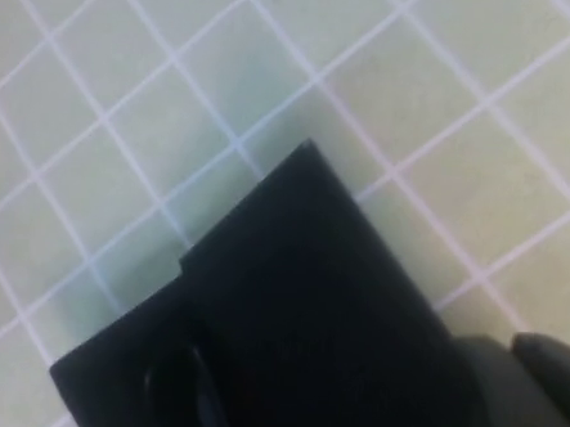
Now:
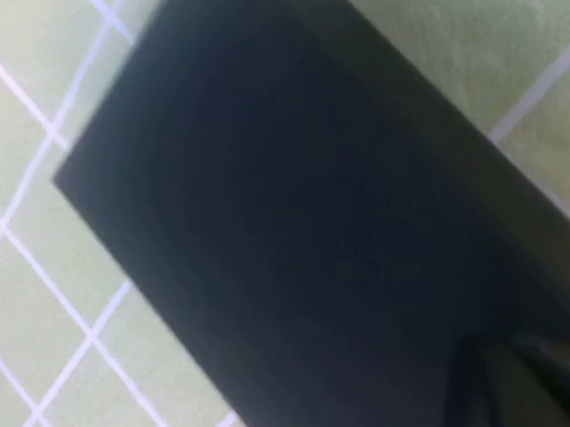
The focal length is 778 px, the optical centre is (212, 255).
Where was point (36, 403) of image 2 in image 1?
out of view
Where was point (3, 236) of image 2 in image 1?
out of view
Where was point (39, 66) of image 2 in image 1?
[27, 273]
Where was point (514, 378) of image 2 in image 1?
on the gripper
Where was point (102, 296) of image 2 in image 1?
out of view
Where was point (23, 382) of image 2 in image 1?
out of view
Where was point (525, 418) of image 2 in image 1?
on the gripper
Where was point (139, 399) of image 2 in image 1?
out of view
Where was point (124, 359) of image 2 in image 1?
out of view
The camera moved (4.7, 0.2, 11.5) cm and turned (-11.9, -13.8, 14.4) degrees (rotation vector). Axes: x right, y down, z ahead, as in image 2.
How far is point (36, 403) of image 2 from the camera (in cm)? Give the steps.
Match in image 1: out of view, so can't triangulate
Estimated depth ≈ 25.3 cm
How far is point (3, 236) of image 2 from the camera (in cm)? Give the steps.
Match in image 1: out of view, so can't triangulate
Estimated depth ≈ 24.7 cm
